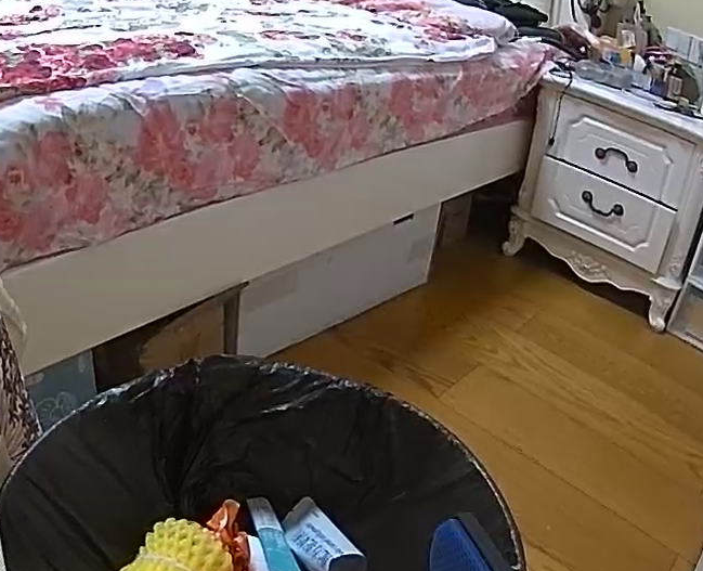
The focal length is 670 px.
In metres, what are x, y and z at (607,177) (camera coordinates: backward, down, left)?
(-1.665, -0.293, -0.687)

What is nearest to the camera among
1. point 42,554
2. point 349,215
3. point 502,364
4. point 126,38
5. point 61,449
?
point 42,554

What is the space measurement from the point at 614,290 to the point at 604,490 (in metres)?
0.842

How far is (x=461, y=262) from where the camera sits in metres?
1.841

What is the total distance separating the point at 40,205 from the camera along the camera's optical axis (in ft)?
2.427

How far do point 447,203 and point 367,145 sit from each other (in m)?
0.587

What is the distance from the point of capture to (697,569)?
3.213ft

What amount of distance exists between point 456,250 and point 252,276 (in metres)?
0.906

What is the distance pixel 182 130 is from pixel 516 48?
1.120 metres

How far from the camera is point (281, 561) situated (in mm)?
366

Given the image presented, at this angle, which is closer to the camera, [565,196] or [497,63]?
[497,63]

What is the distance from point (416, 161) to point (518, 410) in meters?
0.550

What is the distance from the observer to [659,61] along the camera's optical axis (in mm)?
1736

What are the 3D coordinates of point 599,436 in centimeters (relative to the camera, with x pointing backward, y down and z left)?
(-129.0, 29.1, -52.4)

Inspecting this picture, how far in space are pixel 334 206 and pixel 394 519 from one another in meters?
0.896

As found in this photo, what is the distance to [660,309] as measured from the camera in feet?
5.538

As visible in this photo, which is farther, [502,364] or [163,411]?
[502,364]

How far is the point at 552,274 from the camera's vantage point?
6.188 ft

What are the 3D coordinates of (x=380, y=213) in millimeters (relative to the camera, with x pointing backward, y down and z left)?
(-1368, -146, -62)

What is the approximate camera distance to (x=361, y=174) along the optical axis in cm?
125.6

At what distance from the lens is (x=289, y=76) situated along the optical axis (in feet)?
3.373

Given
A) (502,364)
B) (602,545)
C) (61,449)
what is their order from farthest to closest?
(502,364) > (602,545) > (61,449)

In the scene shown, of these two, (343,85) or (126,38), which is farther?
(343,85)
